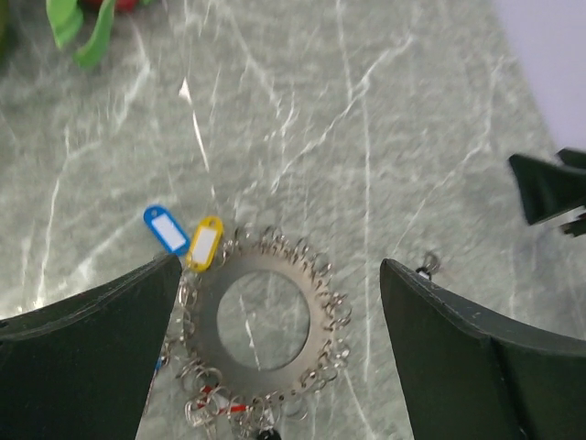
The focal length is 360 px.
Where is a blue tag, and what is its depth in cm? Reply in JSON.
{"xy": [166, 228], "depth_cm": 30.1}
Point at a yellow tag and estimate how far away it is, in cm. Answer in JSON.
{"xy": [203, 242], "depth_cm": 30.6}
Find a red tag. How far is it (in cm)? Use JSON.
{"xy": [221, 403], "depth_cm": 28.1}
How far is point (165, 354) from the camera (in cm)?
27.6
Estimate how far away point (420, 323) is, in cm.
10.2
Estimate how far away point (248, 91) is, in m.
0.381
